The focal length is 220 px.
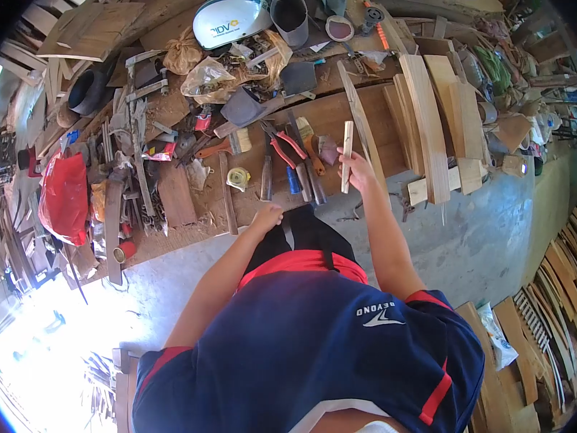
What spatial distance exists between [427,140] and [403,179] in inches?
33.13

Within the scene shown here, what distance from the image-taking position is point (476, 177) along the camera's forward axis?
1.801 ft

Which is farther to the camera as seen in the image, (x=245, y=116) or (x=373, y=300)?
(x=245, y=116)

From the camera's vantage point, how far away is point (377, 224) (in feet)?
1.518

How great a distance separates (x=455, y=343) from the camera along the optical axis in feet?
0.493

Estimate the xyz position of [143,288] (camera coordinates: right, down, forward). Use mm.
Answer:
(-1317, 637, 1622)

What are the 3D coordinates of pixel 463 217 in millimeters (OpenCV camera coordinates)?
(1380, -1, 1344)

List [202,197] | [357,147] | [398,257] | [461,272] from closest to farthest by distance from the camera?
[398,257] < [357,147] < [202,197] < [461,272]

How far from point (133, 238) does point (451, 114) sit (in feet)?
4.168

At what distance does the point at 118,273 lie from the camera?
2.612ft

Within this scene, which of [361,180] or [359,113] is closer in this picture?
[361,180]

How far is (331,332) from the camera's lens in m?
0.204

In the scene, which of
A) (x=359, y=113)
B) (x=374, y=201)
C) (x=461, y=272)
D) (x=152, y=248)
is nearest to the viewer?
(x=374, y=201)

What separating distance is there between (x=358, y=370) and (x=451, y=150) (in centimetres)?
72.5

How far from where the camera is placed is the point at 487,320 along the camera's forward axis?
53.39 inches

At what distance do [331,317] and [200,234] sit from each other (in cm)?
65.4

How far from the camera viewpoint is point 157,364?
195 millimetres

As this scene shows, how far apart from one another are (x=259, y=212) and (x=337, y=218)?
86.3 cm

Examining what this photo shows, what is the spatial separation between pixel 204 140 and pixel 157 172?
0.202 meters

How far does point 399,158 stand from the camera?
650 mm

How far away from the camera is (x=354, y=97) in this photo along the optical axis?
1.879ft

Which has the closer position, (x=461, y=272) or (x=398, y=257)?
(x=398, y=257)

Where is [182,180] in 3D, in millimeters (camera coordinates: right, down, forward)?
(-355, -122, 676)
